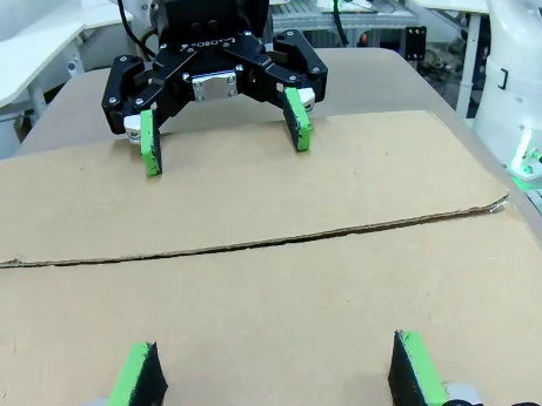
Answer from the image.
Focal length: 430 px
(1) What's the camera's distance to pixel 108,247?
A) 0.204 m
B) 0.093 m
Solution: A
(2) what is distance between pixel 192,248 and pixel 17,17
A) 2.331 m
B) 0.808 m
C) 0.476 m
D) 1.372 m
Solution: A
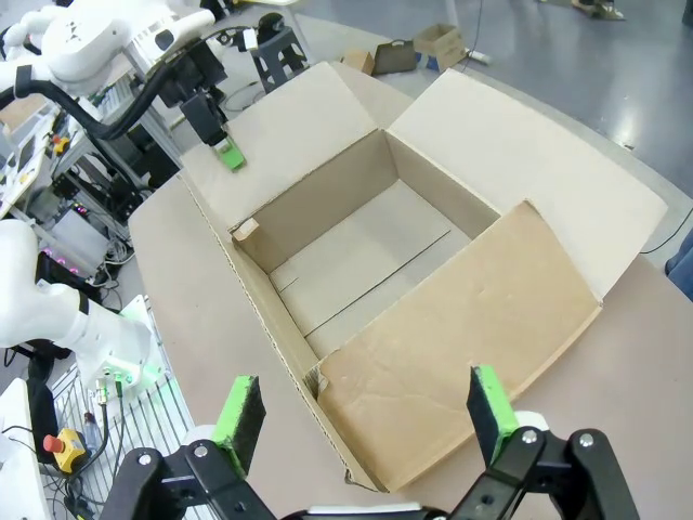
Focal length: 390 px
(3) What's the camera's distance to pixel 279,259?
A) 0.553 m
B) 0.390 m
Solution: A
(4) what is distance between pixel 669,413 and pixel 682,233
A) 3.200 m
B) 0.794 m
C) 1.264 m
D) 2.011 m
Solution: C
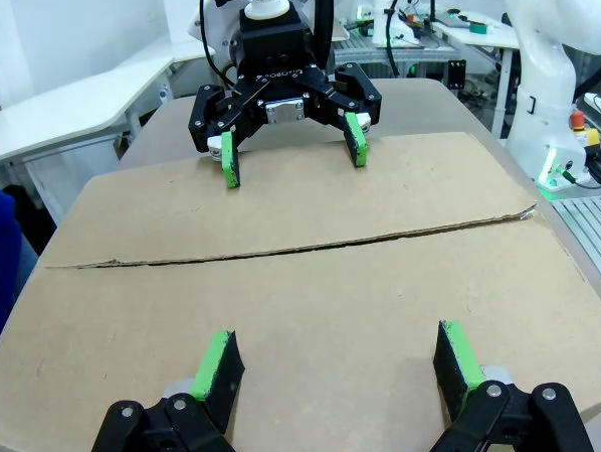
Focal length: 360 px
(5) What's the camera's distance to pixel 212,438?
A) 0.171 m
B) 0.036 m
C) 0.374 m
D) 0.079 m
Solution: D
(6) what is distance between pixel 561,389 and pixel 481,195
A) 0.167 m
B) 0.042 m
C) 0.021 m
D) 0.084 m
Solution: A
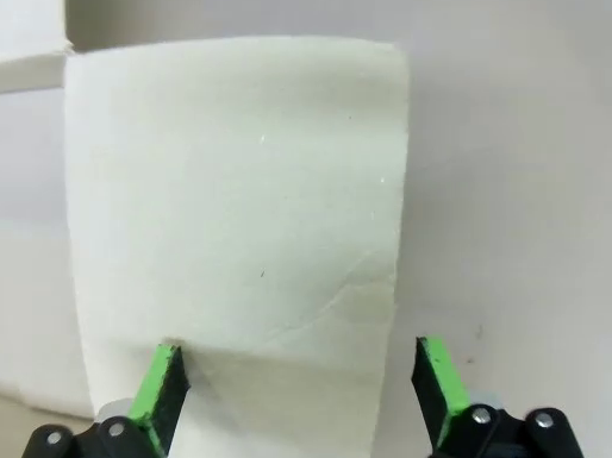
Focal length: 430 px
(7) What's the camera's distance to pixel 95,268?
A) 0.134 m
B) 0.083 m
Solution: A
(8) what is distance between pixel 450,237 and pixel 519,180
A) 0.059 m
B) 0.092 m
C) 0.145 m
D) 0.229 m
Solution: A
